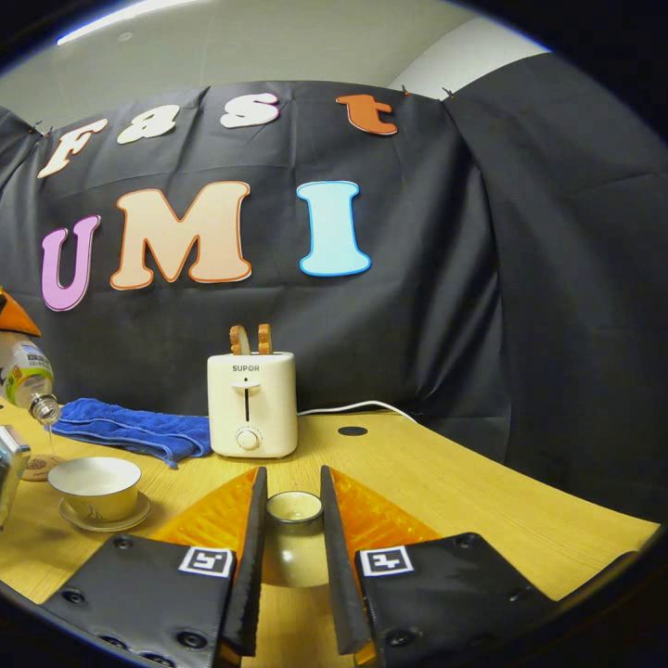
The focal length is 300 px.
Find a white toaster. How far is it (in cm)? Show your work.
Position in the image: (252, 404)
Endpoints: (208, 407), (295, 404)
Span in pixels = √((295 − 208)² + (407 − 404)²) = 87 px
Physical span ≈ 13.2 cm
Depth = focal length × physical span / span in pixels = 300 × 13.2 / 87 = 45.5 cm
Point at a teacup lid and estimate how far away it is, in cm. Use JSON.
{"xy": [293, 546], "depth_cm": 8.6}
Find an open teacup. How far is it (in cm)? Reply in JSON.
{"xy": [97, 483], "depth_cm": 20.8}
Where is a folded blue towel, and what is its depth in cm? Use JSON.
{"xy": [130, 430], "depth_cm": 44.1}
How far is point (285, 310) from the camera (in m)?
0.777
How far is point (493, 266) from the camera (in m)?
0.670
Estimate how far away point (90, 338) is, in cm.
76.0
